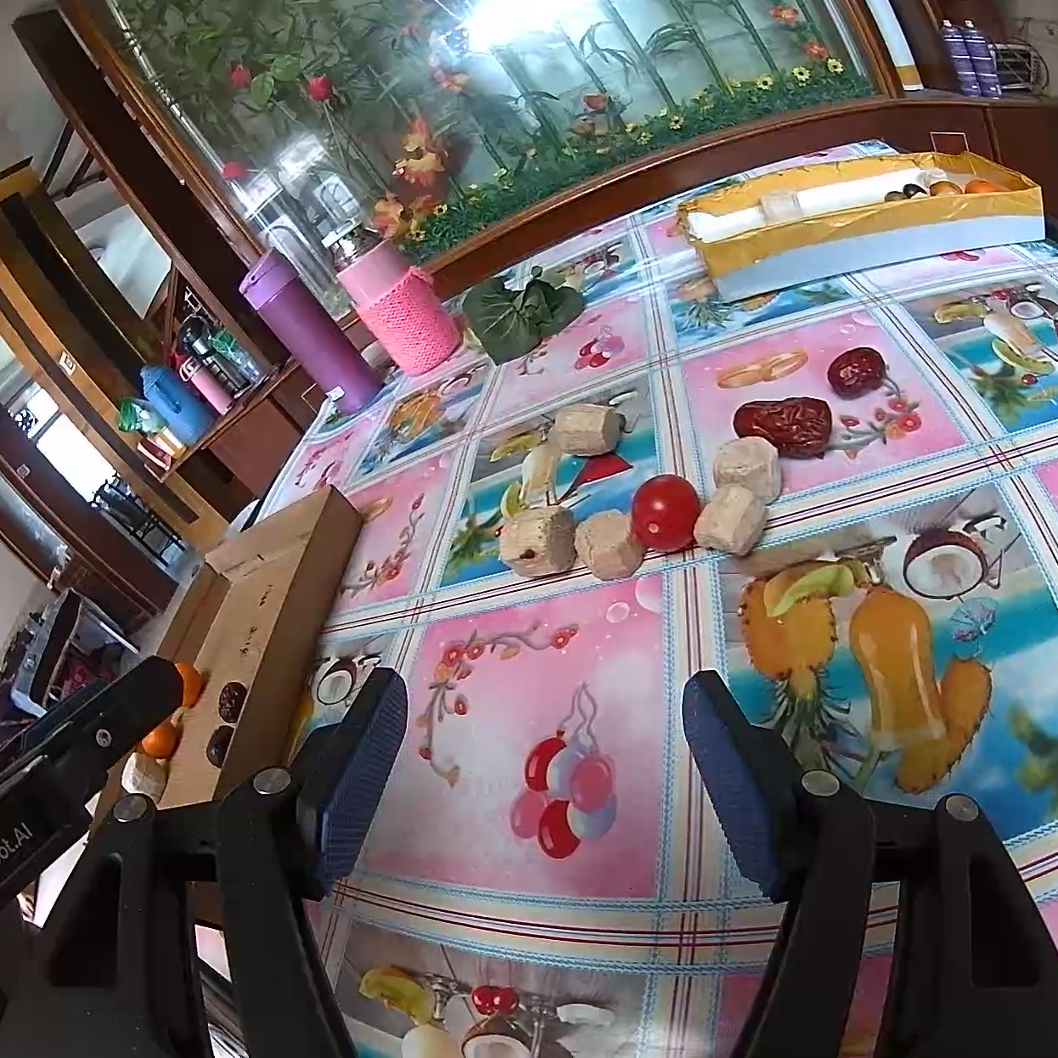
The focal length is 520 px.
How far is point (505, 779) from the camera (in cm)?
17.8
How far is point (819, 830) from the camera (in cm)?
6.0
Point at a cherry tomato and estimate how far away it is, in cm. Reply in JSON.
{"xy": [666, 511], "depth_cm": 19.4}
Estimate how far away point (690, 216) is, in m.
0.408
